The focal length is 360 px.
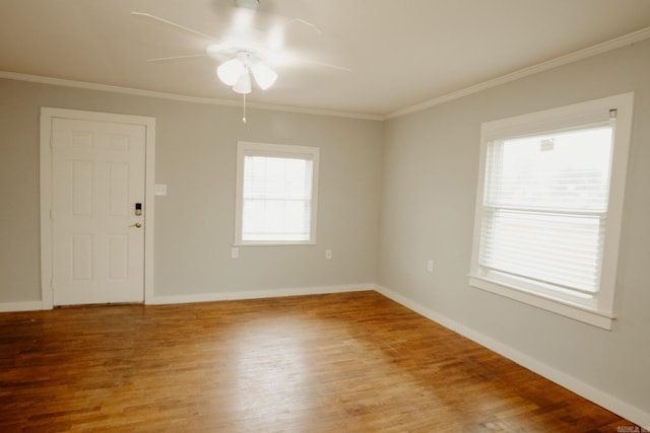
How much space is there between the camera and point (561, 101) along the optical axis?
8.92 feet

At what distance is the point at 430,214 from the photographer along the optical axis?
413 cm

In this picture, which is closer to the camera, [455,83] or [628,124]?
[628,124]

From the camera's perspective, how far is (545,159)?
9.41 feet

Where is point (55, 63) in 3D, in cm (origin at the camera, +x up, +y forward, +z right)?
(135, 320, -237)

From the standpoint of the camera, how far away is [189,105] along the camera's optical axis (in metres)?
4.18

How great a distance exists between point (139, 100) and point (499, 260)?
13.3 ft

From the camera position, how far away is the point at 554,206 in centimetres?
279

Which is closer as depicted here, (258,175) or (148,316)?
(148,316)

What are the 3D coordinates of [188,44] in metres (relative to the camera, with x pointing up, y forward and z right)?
(1.26, 2.66, -1.00)

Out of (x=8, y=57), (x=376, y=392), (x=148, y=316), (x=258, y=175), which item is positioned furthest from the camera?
(x=258, y=175)

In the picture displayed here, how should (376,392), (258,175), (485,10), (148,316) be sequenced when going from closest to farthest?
(485,10) < (376,392) < (148,316) < (258,175)

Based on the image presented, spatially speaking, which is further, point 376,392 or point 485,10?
point 376,392

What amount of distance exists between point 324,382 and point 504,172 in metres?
2.34

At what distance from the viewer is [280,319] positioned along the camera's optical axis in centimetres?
384

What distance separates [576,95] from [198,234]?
388 cm

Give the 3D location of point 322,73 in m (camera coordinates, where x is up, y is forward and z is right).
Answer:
(1.27, 3.23, -0.02)

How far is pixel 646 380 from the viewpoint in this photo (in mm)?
2207

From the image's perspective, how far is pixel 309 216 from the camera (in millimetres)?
4812

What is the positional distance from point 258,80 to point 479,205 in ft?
7.46

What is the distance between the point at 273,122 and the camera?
4531 mm

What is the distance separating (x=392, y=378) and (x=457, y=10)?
2.47 meters

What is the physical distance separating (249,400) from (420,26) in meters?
2.61
